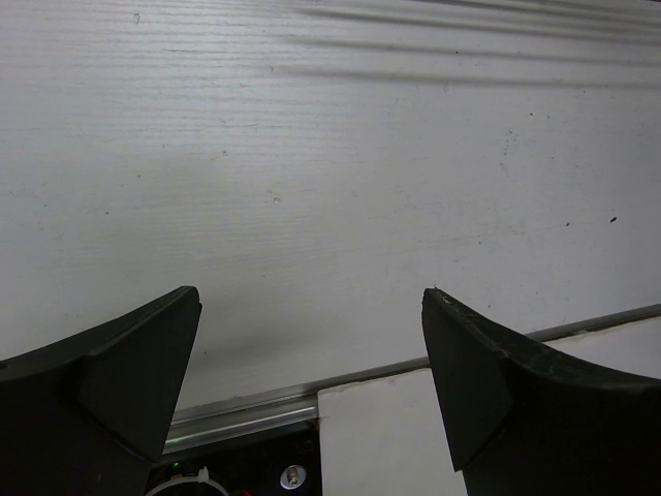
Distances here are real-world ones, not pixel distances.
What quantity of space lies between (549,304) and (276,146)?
0.905 ft

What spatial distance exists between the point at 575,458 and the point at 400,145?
243mm

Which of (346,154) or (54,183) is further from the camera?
(346,154)

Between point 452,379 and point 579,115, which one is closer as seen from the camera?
point 452,379

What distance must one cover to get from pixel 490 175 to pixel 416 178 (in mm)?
64

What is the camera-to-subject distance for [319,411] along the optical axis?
11.58 inches

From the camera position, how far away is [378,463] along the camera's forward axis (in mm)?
320

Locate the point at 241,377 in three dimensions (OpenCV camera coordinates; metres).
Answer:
(-0.056, 0.086, 0.276)

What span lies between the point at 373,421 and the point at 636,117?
1.113ft

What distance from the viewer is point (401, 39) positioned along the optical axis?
265 mm

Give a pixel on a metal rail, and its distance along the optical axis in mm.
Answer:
(259, 414), 284 mm

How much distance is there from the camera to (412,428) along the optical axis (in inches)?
12.78

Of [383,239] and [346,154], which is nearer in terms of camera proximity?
[346,154]

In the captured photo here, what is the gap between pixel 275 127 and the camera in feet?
0.822

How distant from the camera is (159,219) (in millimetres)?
240

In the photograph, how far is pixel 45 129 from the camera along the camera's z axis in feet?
0.698

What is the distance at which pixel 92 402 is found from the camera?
83mm

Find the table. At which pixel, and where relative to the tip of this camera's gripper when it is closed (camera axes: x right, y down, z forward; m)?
[311, 300], offset (-0.002, 0.017, 0.132)

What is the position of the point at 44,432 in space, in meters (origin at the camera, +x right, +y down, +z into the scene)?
(-0.048, 0.031, 0.069)
